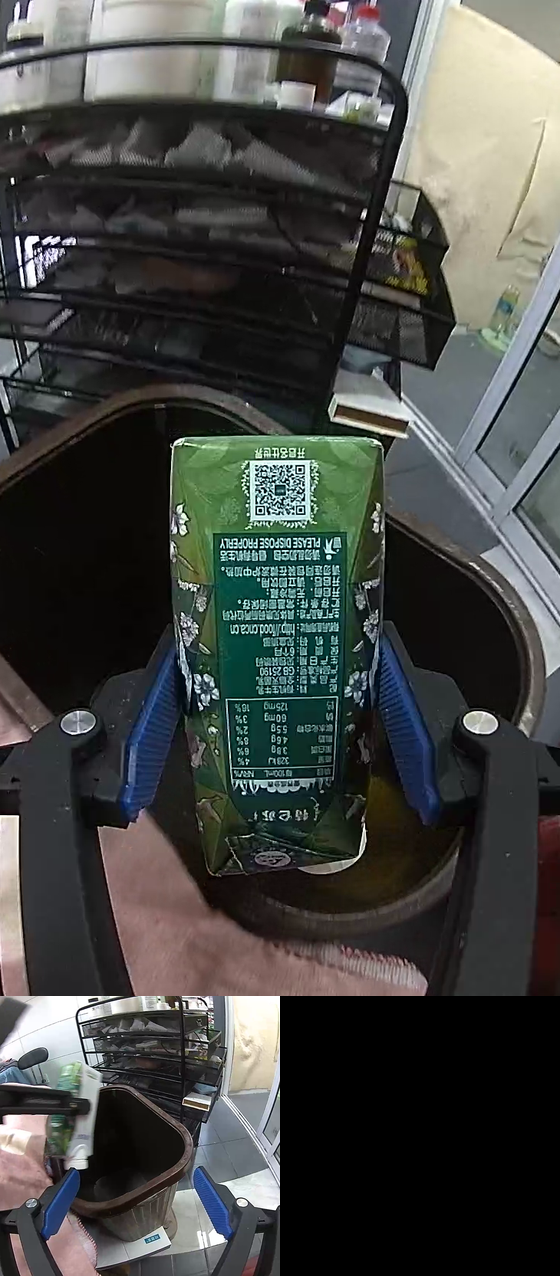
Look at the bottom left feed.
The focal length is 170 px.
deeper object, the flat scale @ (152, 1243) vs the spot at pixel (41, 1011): The spot at pixel (41, 1011)
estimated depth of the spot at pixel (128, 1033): 0.495 meters
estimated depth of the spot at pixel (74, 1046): 1.089 meters
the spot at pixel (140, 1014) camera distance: 0.422 meters
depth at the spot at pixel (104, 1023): 0.534 meters
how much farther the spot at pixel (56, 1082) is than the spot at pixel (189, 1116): 0.699 meters
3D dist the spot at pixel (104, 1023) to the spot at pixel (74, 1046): 0.719 meters
